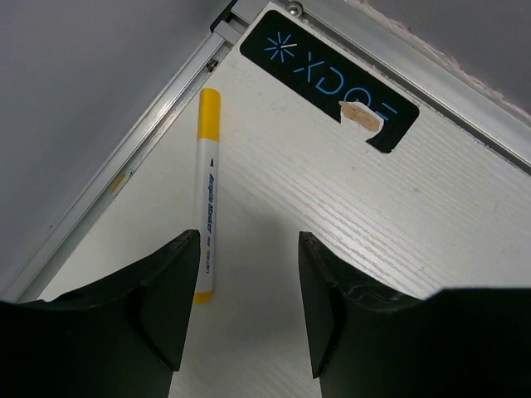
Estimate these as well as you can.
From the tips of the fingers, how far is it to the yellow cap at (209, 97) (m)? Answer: 0.093
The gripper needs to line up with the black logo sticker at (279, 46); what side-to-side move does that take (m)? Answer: 0.017 to the right
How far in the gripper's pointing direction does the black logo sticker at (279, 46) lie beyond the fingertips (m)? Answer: 0.119
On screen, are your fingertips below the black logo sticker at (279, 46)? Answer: yes
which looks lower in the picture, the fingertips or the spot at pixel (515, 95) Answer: the fingertips
